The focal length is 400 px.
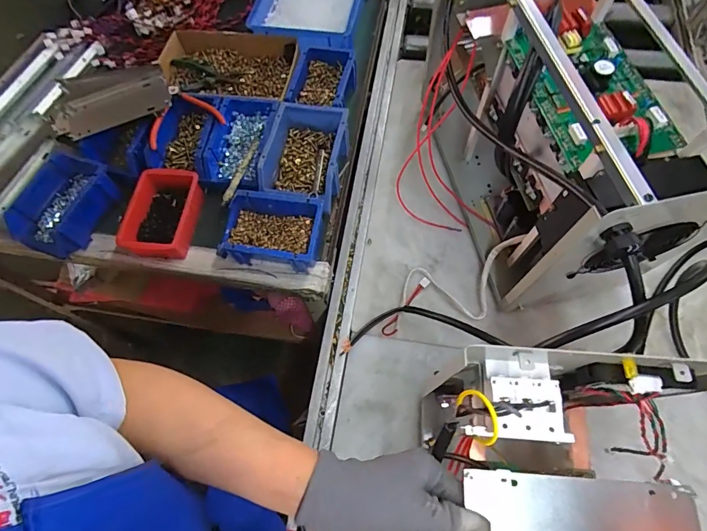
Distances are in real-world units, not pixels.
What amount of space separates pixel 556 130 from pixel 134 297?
986 millimetres

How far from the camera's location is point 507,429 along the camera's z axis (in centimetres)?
31.1

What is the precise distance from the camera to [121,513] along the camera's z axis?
22.7 cm

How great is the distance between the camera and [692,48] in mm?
827

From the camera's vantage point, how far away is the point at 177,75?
764mm

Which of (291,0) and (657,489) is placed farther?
(291,0)

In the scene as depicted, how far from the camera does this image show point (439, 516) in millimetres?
286

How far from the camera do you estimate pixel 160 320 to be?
100.1 cm

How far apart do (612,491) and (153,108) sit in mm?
757

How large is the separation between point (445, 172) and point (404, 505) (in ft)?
1.939

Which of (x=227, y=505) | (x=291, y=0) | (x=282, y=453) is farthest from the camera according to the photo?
(x=291, y=0)

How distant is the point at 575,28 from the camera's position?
480mm

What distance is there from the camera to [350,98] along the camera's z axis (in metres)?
0.771

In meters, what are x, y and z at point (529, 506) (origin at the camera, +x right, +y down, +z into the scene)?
(0.142, 0.195, 0.320)

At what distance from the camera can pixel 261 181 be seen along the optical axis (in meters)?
0.637

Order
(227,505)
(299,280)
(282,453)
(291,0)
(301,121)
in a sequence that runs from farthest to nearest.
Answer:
(291,0) → (301,121) → (299,280) → (227,505) → (282,453)

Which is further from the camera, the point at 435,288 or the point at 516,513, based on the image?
the point at 435,288

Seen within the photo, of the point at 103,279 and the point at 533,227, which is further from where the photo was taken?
the point at 103,279

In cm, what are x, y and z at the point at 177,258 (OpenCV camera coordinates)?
(-28.6, -1.1, 64.5)

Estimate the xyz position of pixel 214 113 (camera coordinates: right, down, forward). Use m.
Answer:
(-0.230, -0.251, 0.656)

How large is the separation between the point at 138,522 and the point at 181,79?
762 mm

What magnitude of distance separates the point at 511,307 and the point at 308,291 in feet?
1.005

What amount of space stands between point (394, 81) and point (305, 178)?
325 millimetres
